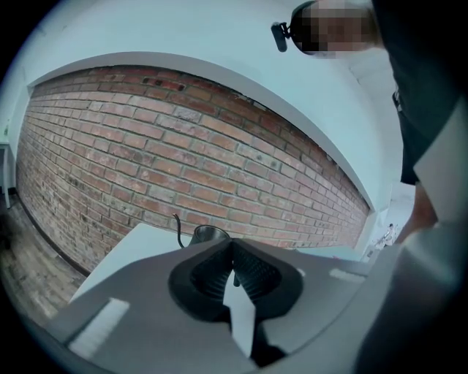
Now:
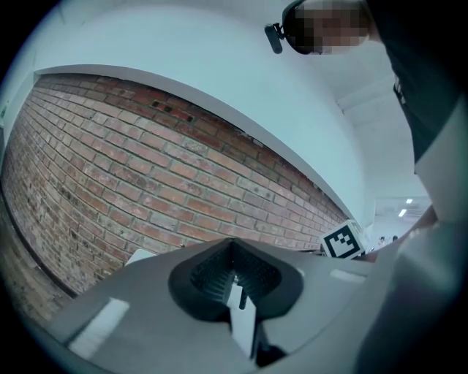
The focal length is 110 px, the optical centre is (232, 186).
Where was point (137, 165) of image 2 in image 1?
[133, 141]
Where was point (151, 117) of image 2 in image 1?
[142, 94]
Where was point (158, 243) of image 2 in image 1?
[158, 216]
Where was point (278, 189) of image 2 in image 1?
[285, 158]
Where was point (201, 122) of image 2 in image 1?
[193, 89]
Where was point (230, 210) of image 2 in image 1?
[230, 179]
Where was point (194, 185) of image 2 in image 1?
[190, 155]
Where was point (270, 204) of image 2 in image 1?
[276, 174]
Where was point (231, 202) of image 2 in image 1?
[231, 171]
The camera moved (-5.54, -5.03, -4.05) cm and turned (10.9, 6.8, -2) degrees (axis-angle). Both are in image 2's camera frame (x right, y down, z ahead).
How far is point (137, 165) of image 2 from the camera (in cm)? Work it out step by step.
Match in image 1: (133, 141)
Lens distortion: too large to triangulate
Depth ≈ 36.3 cm
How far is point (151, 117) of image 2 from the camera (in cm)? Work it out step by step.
Match in image 1: (142, 94)
Lens distortion: too large to triangulate
Depth ≈ 37.8 cm
